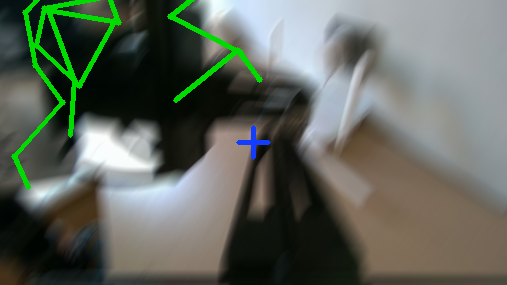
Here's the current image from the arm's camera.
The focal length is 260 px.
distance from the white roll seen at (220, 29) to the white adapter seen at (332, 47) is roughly 56.2cm
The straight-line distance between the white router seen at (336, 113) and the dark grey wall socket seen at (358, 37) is 14.3cm.
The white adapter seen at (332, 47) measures 5.3cm across.
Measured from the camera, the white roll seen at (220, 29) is 86.9cm away.
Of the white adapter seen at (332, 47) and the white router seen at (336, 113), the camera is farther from the white router.
